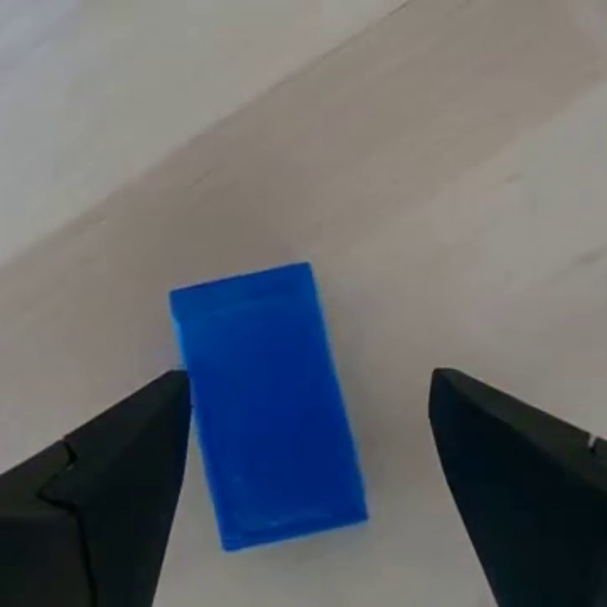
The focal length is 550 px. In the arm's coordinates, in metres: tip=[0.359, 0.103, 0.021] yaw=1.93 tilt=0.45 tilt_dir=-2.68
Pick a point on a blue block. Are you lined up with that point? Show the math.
Blue block: at (273, 432)
Where the gripper would land: (316, 388)
Gap right in the picture ≈ -0.010 m
Gap up in the picture ≈ -0.010 m
Picture right, in the arm's axes = (cos(yaw), sin(yaw)) = (cos(1.93), sin(1.93)) = (-0.352, 0.936)
Picture up, in the arm's axes = (-sin(yaw), cos(yaw)) = (-0.936, -0.352)
Move = gap right × picture right + gap up × picture up = -0.010 × (-0.352, 0.936) + (-0.010) × (-0.936, -0.352) = (0.013, -0.006) m
Goal = tip + move = (0.359, 0.103) + (0.013, -0.006) = (0.372, 0.097) m
Distance to move = √(0.013² + (-0.006)²) = 0.014 m
Lined up (within 0.02 m)? 0.014 < 0.02, so yes
